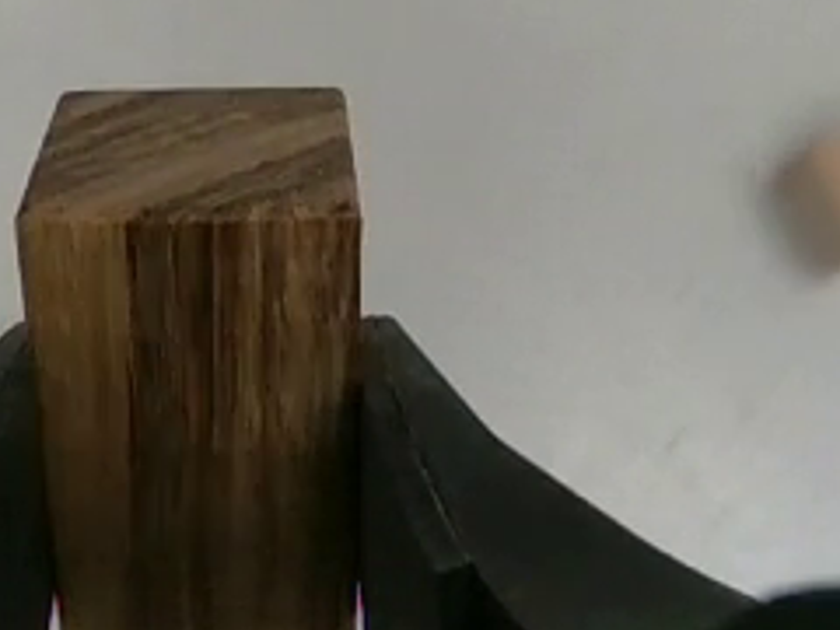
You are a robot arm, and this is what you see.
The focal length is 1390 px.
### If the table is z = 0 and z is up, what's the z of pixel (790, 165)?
Its height is 0.0 centimeters.

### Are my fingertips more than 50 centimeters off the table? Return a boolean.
False

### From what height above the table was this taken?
The camera is at 34.7 centimeters.

